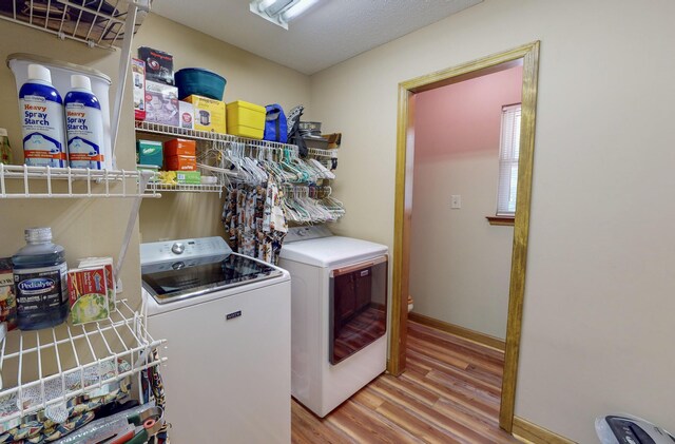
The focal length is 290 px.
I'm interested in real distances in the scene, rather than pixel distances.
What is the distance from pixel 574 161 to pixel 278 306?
1.64m

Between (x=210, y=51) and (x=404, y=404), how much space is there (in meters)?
2.78

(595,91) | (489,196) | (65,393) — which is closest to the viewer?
(65,393)

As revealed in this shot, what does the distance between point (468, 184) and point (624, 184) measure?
1412 mm

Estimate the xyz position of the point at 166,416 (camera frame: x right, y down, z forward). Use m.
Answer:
(-0.66, 0.75, 1.13)

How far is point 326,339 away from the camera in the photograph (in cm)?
180

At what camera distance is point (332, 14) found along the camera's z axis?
1792mm

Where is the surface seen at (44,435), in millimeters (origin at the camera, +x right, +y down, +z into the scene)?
(-627, 456, 627)

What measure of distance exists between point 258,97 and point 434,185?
6.03ft

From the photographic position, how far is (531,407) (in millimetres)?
1645

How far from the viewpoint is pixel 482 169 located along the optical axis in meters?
2.65

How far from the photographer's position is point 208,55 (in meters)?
2.05

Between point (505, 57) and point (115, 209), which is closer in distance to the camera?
point (115, 209)

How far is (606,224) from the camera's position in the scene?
1.39m

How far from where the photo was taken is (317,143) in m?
2.46

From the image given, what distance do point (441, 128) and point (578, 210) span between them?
168 cm

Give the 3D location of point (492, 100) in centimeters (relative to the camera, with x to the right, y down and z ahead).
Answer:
(136, -107, 258)

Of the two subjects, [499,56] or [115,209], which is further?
[499,56]

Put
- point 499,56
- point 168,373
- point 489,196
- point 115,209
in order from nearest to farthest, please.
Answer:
1. point 115,209
2. point 168,373
3. point 499,56
4. point 489,196

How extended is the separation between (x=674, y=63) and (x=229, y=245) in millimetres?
2497

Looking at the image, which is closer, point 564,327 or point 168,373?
point 168,373

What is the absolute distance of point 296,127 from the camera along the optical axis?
2.24 meters

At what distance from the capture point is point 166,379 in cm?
111
